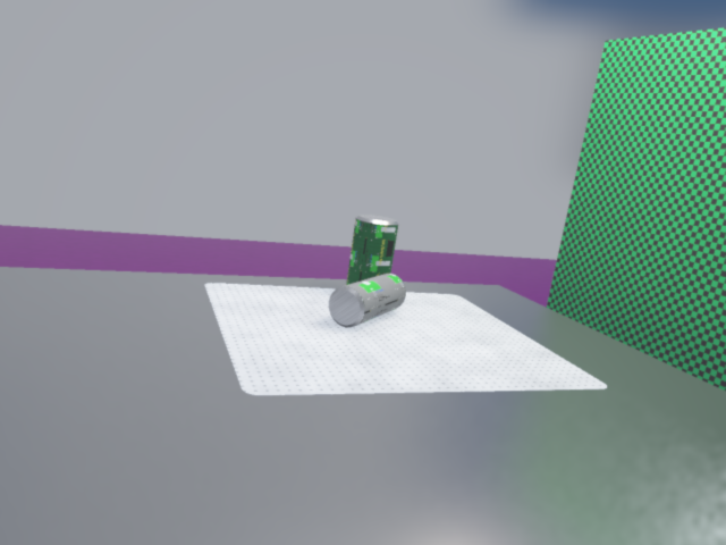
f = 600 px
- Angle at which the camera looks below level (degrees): 13
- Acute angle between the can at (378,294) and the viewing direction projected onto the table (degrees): 27
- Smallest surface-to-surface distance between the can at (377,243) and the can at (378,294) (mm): 19
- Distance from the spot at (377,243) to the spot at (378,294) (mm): 125
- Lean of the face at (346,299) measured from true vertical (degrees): 0
